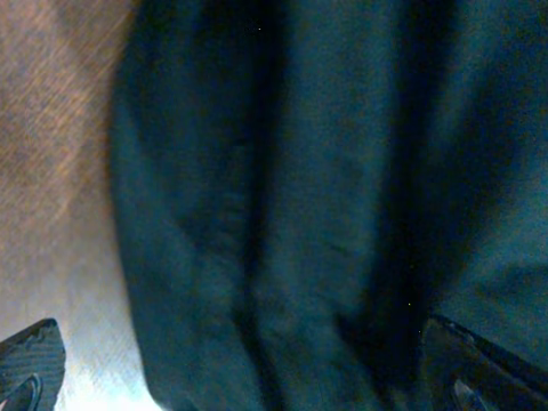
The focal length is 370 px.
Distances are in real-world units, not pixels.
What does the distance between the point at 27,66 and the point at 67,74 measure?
11 millimetres

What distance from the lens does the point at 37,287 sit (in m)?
0.121

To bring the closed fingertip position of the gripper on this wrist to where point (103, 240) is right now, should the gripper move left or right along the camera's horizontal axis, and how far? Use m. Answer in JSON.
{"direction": "left", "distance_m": 0.053}

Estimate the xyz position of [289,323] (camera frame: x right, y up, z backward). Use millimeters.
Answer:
(6, -49, -155)

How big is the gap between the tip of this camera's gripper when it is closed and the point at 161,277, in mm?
56

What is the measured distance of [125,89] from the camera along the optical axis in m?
0.119

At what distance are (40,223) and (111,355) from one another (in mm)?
59

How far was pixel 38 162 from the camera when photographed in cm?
11.3

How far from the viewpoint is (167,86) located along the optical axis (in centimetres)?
12.4

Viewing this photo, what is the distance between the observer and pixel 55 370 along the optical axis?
0.285 ft

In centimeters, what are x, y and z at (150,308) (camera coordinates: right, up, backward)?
(-4.8, -4.0, -14.0)

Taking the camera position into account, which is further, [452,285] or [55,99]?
[452,285]

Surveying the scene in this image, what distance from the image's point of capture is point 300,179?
0.469ft

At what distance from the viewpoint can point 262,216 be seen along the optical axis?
0.144m

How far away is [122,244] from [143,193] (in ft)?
0.068

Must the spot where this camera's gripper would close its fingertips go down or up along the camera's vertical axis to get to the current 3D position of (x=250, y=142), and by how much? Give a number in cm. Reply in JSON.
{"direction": "up", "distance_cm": 5.7}

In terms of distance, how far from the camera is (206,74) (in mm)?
128

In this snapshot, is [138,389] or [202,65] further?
[138,389]

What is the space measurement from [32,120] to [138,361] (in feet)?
0.323

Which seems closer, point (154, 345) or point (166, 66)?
point (166, 66)

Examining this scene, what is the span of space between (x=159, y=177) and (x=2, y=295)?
65 mm

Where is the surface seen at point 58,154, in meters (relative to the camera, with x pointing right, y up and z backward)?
(-0.070, 0.017, -0.115)

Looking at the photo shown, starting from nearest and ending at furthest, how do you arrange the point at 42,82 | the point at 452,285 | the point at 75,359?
the point at 42,82 → the point at 75,359 → the point at 452,285

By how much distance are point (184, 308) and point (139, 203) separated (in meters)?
0.046

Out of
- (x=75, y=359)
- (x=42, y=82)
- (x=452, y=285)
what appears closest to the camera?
(x=42, y=82)

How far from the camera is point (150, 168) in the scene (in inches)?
5.04

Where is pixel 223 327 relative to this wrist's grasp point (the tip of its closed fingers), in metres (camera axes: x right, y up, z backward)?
(-0.013, -0.016, -0.055)
